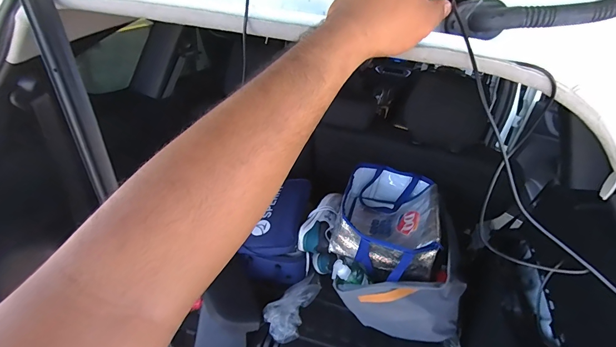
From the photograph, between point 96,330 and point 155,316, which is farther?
point 155,316

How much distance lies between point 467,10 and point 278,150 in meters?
0.245

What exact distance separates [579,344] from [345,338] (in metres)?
0.526

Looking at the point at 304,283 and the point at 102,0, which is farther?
the point at 304,283

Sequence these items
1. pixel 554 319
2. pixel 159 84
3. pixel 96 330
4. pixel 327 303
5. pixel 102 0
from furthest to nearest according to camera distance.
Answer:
pixel 159 84
pixel 327 303
pixel 554 319
pixel 102 0
pixel 96 330

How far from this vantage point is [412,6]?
278mm

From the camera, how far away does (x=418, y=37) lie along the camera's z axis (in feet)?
0.959

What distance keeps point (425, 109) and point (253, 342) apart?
32.80 inches

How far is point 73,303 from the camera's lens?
18.2 centimetres

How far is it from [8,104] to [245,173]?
2.170 feet

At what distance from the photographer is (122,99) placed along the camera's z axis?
1209mm

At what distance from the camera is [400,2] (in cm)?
27.4

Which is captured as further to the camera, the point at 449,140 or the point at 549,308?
the point at 449,140

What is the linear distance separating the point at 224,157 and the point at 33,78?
63.8 cm

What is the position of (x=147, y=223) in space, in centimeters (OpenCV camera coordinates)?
(-9.5, 3.0, 20.1)

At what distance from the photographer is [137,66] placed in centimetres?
123.7

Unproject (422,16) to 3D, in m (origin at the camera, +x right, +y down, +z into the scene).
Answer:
(0.095, -0.131, 0.285)

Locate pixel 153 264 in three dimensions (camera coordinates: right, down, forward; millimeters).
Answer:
(-92, 54, 202)

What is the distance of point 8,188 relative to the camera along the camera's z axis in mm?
719

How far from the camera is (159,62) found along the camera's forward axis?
1246 mm

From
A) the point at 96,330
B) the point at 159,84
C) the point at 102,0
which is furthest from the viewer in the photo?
the point at 159,84

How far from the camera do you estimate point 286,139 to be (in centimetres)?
24.5

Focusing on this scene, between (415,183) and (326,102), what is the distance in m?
0.934
